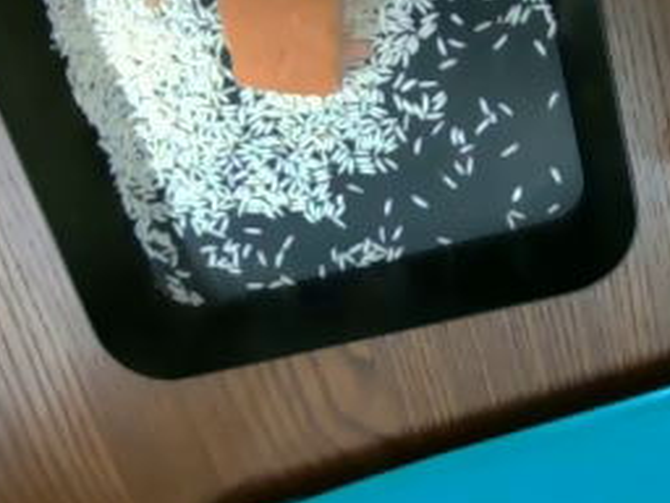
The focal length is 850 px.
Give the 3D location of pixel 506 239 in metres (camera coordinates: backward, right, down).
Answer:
(-0.309, 0.063, -0.004)

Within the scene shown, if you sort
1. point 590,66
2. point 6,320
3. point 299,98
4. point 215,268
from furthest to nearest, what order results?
point 6,320 > point 215,268 > point 299,98 > point 590,66

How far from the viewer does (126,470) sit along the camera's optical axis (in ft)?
1.21

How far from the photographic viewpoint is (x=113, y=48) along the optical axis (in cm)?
29.7

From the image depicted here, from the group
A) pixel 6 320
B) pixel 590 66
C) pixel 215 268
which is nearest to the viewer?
pixel 590 66

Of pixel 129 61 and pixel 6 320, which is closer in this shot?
pixel 129 61

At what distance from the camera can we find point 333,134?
0.988 ft

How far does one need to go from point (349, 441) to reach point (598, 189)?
145mm

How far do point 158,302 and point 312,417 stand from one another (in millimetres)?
79

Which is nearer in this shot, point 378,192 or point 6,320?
point 378,192

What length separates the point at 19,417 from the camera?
1.198 feet

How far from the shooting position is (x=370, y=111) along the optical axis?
0.30 m

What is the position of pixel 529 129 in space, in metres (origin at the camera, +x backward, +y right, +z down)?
(-0.294, 0.068, -0.043)

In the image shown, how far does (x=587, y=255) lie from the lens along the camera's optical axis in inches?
11.30

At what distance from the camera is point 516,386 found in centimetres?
33.6

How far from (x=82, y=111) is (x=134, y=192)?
3.4 centimetres

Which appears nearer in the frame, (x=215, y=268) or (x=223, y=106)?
(x=223, y=106)

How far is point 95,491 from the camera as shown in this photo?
376 millimetres

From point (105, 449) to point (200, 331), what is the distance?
0.08 meters

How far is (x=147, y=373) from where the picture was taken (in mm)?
300

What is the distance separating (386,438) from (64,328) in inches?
5.39

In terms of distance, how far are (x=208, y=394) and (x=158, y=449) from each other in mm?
36

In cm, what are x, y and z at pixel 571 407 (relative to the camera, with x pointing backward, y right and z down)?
(-33.7, 9.5, 6.2)
